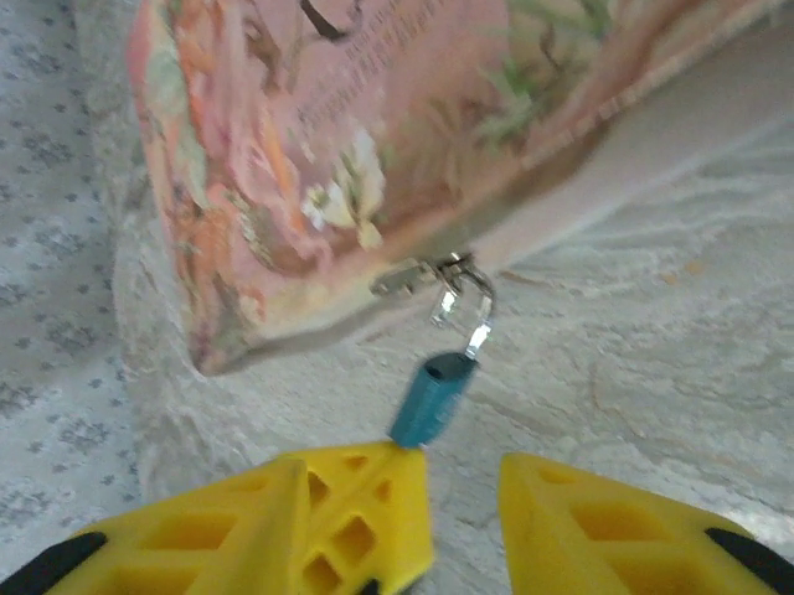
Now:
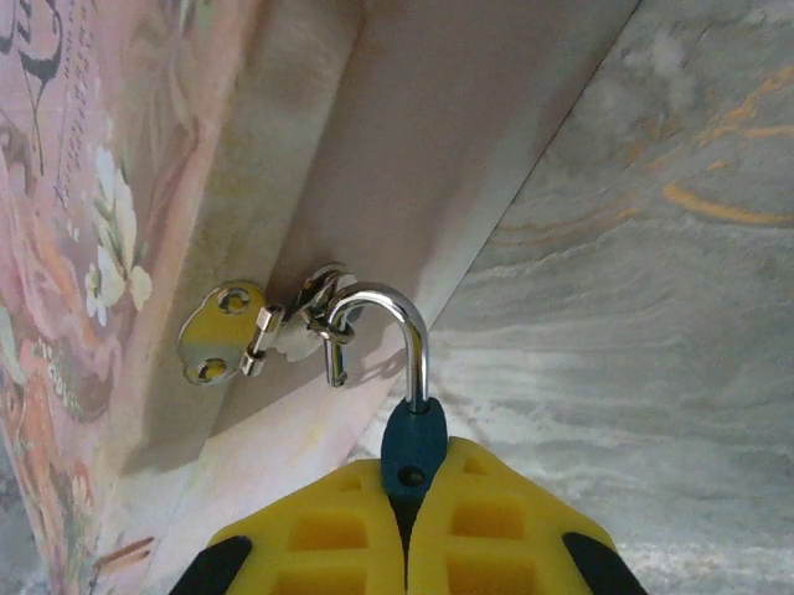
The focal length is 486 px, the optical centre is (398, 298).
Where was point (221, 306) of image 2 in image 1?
moved
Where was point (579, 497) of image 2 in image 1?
[714, 239]
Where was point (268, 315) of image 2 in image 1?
moved
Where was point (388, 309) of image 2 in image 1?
moved
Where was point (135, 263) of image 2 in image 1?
moved
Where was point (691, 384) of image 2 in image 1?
out of view
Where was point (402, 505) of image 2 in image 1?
on the gripper
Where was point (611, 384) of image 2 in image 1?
[764, 136]
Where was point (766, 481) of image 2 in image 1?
out of view
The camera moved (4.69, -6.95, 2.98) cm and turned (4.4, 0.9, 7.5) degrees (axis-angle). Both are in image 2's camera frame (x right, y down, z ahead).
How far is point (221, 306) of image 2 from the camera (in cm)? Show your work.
In image 1: it moved, so can't triangulate
Estimated depth ≈ 7.5 cm
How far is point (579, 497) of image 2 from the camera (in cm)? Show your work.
In image 1: (714, 239)
Lens distortion: small
With the camera's turn undone = (714, 239) rotated by (-4.4, -0.9, -7.5) degrees = (693, 238)
Parallax in y = 238 - 497 = -259 px
Pixels from centre = 238 - 298 = -60 px
Depth = (focal length * move down - pixels from centre * move ahead) / parallax = (486 * (-6.95) - (-60) * 2.98) / (-259) = (-3377.7 - (-178.8)) / (-259) = -3198.9 / (-259) = 12.4 cm
